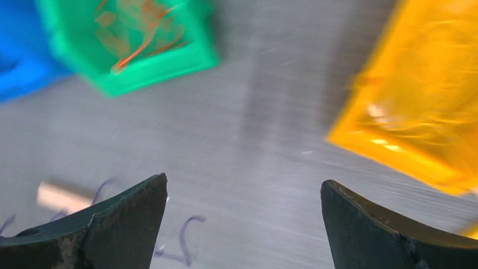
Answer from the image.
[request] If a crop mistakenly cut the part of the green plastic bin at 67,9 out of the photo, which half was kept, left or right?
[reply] right
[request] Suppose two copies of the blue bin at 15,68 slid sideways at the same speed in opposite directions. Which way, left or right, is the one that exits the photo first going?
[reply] left
